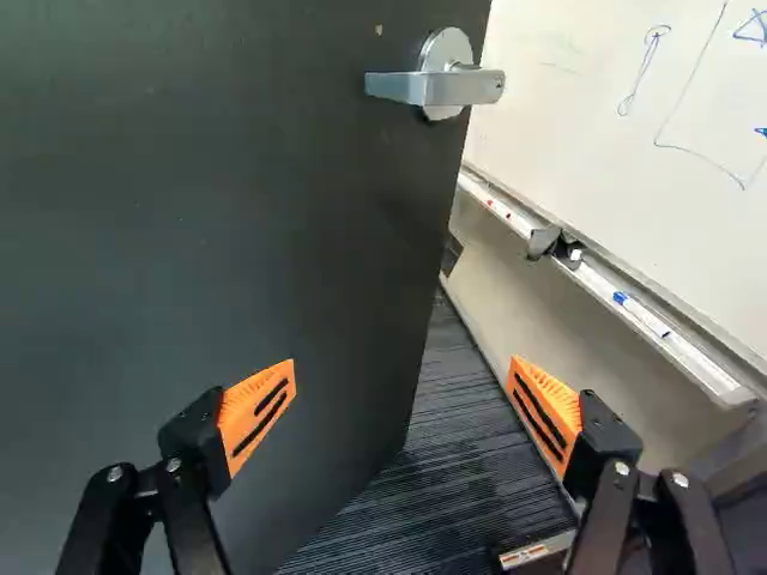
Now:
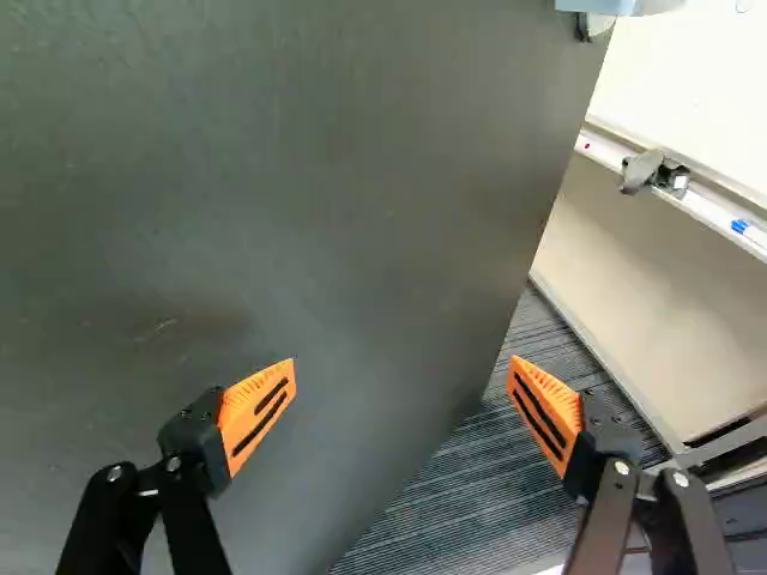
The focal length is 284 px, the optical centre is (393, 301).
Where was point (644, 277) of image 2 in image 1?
[558, 338]
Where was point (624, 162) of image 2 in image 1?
[532, 233]
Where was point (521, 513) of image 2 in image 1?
out of view
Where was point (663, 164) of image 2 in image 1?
[561, 238]
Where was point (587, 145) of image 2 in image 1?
[508, 215]
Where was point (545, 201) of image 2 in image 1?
[432, 258]
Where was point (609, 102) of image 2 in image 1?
[526, 180]
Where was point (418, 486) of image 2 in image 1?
[318, 547]
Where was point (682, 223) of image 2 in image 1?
[586, 291]
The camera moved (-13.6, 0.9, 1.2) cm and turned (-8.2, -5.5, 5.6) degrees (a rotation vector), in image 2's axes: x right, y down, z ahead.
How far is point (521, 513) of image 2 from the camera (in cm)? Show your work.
In image 1: out of view, so can't triangulate
Depth by eye ≈ 76.0 cm
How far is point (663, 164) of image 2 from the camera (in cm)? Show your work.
In image 1: (561, 238)
Lens distortion: too large to triangulate
Depth by eye ≈ 60.7 cm
